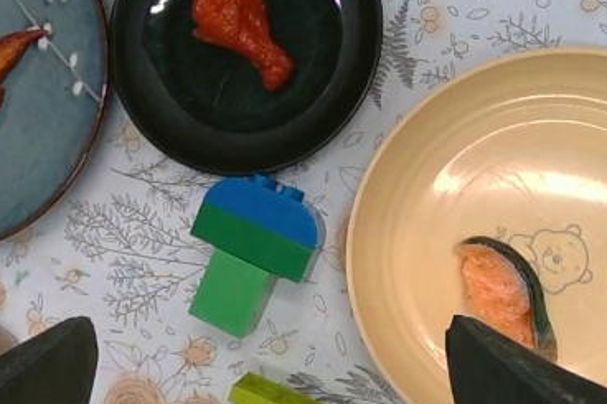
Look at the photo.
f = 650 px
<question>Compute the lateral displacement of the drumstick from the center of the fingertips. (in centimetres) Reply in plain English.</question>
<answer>Measured left/right from the fingertips, the drumstick sits 1.8 centimetres left.</answer>
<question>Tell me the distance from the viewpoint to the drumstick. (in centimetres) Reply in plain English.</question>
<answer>The camera is separated from the drumstick by 33.4 centimetres.</answer>
